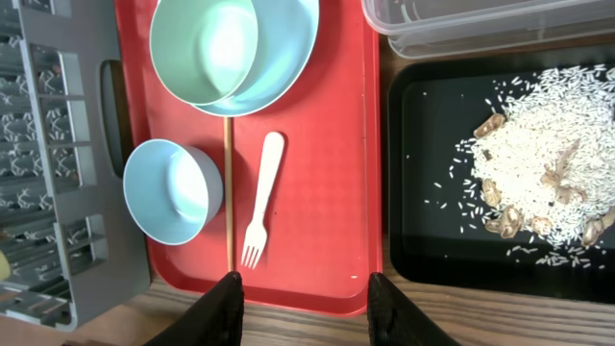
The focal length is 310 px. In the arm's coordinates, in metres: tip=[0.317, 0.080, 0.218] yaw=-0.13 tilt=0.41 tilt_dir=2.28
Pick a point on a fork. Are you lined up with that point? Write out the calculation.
Fork: pixel (255, 240)
Where the gripper would land: (374, 176)
Offset right in the image ≈ -0.133 m
Offset up in the image ≈ -0.085 m
Image right, in the arm's axes = (cos(yaw), sin(yaw)) = (cos(-0.13), sin(-0.13)) = (0.992, -0.130)
Image up, in the arm's axes = (-sin(yaw), cos(yaw)) = (0.130, 0.992)
Move = offset right × image right + offset up × image up = -0.133 × (0.992, -0.130) + (-0.085) × (0.130, 0.992) = (-0.143, -0.067) m
New position = tip + move = (0.317, 0.080) + (-0.143, -0.067) = (0.174, 0.013) m
Distance to move = √((-0.143)² + (-0.067)²) = 0.158 m
Lined up (within 0.02 m)? 0.158 ≥ 0.02, so no
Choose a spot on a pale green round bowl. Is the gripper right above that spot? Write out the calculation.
Pale green round bowl: pixel (204, 30)
Where the gripper would land: (374, 176)
Offset right in the image ≈ -0.188 m
Offset up in the image ≈ 0.148 m
Image right, in the arm's axes = (cos(yaw), sin(yaw)) = (cos(-0.13), sin(-0.13)) = (0.992, -0.130)
Image up, in the arm's axes = (-sin(yaw), cos(yaw)) = (0.130, 0.992)
Move = offset right × image right + offset up × image up = -0.188 × (0.992, -0.130) + 0.148 × (0.130, 0.992) = (-0.167, 0.171) m
New position = tip + move = (0.317, 0.080) + (-0.167, 0.171) = (0.150, 0.251) m
Distance to move = √((-0.167)² + 0.171²) = 0.239 m
Lined up (within 0.02 m)? 0.239 ≥ 0.02, so no
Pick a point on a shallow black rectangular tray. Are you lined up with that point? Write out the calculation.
Shallow black rectangular tray: pixel (440, 89)
Where the gripper would land: (374, 176)
Offset right in the image ≈ 0.052 m
Offset up in the image ≈ 0.079 m
Image right, in the arm's axes = (cos(yaw), sin(yaw)) = (cos(-0.13), sin(-0.13)) = (0.992, -0.130)
Image up, in the arm's axes = (-sin(yaw), cos(yaw)) = (0.130, 0.992)
Move = offset right × image right + offset up × image up = 0.052 × (0.992, -0.130) + 0.079 × (0.130, 0.992) = (0.062, 0.072) m
New position = tip + move = (0.317, 0.080) + (0.062, 0.072) = (0.379, 0.152) m
Distance to move = √(0.062² + 0.072²) = 0.095 m
Lined up (within 0.02 m)? 0.095 ≥ 0.02, so no
